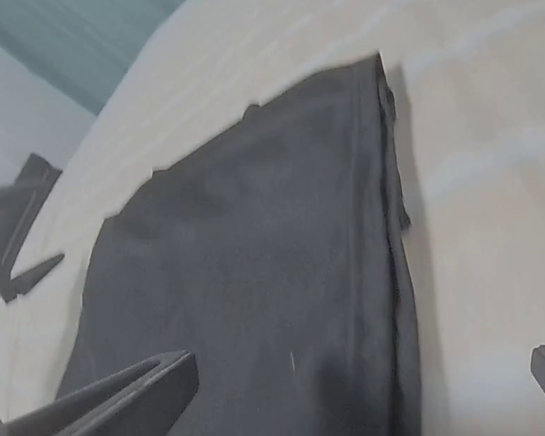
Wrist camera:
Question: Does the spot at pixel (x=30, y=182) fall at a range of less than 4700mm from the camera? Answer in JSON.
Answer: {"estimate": true}

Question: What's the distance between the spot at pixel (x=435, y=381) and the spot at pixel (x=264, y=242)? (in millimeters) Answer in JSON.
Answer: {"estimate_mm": 101}

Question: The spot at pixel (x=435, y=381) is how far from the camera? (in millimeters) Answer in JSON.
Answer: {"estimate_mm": 102}

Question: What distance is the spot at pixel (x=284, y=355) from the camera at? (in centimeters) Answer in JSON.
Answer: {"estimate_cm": 14.3}

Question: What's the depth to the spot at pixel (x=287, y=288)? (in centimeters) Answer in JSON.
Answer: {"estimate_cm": 15.7}

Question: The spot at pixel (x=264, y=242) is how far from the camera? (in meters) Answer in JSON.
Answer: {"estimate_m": 0.178}

